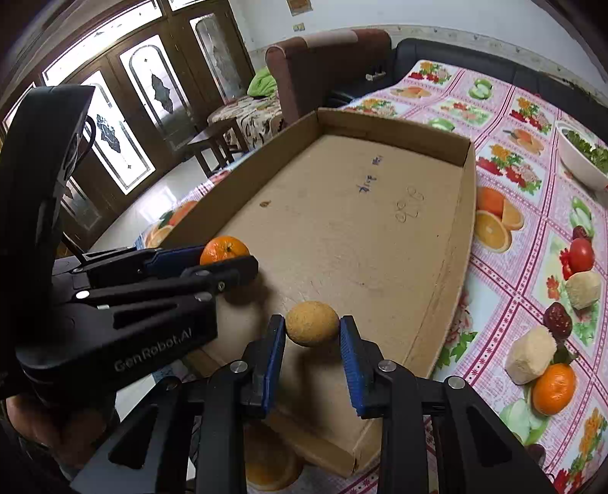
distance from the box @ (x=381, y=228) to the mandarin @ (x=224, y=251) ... 0.119 m
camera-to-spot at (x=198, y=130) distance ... 2.595 m
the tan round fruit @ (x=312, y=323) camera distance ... 0.109 m
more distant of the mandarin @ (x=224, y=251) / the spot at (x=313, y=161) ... the spot at (x=313, y=161)
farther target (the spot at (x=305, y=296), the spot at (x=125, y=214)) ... the spot at (x=125, y=214)
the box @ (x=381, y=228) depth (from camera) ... 0.180 m
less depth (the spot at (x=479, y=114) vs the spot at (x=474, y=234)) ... the spot at (x=474, y=234)
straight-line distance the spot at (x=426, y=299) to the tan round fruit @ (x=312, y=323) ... 0.082 m
